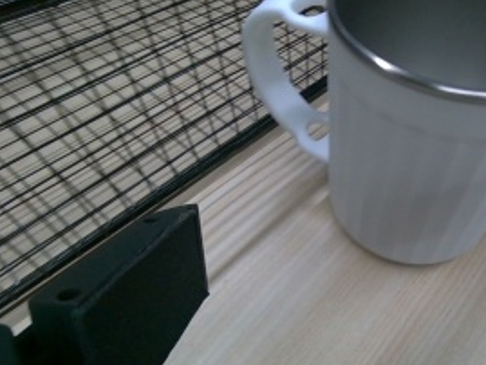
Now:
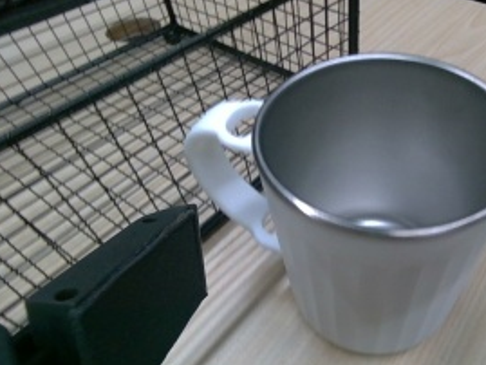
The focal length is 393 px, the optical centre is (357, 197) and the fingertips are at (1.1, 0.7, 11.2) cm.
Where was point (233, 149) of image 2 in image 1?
[300, 28]
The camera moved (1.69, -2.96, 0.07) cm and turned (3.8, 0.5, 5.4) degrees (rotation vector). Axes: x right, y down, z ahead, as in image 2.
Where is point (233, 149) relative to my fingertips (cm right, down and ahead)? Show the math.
Match in image 1: (300, 28)
Lens distortion: small
With the camera's turn undone = (300, 28) rotated by (-3.8, -0.5, -5.4) degrees = (284, 64)
Disparity in y = 64 - 149 = -85 px
Pixels from centre = 64 - 197 = -133 px
Depth = (focal length · move down - pixels from centre · move ahead) / disparity = (393 · (-2.96) - (-133) · 0.07) / (-85) = (-1163.28 - (-9.31)) / (-85) = -1153.97 / (-85) = 13.6 cm
Right of the camera = (x - centre x) · depth / focal length = (233 - 357) · 13.6 / 393 = -4.3 cm
Down from the camera = (y - centre y) · depth / focal length = (149 - 197) · 13.6 / 393 = -1.7 cm
From the fingertips = (right, down, depth) - fingertips = (-4.3, -1.7, 13.6) - (1.1, 0.7, 11.2) = (-5.4, -2.4, 2.4) cm
If I closed now, would that point be between the fingertips? no
